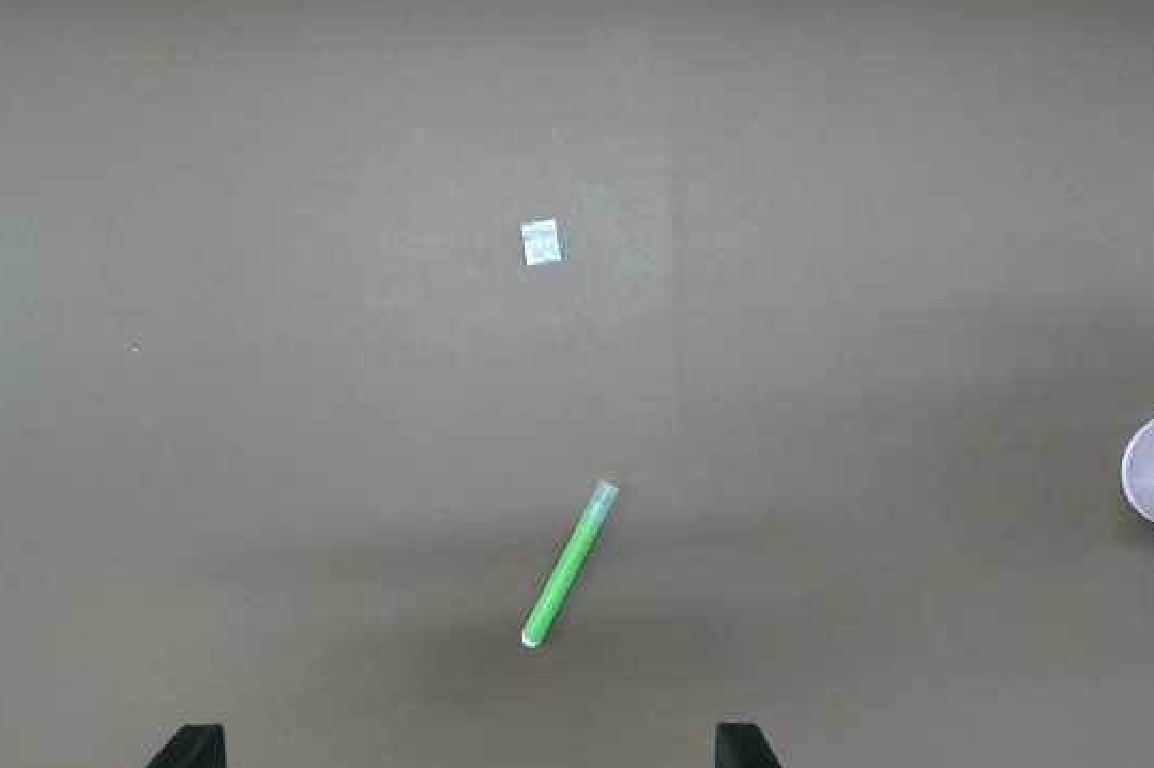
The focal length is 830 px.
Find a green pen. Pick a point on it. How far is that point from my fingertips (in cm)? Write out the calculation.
Where the fingertips would meet: pixel (472, 742), depth: about 16.4 cm
Green pen: pixel (566, 567), depth: about 59.1 cm
Forward = object depth - fingertip depth = 59.1 - 16.4 = 42.7 cm
Right of the fingertips: about 4.0 cm
Down from the fingertips: about 3.7 cm
Total distance = sqrt(forward^2 + right^2 + down^2) = sqrt(42.7^2 + 4.0^2 + 3.7^2) = 43.0 cm
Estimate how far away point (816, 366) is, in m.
0.582
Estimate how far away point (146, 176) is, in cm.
58.9
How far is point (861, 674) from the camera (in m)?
0.599
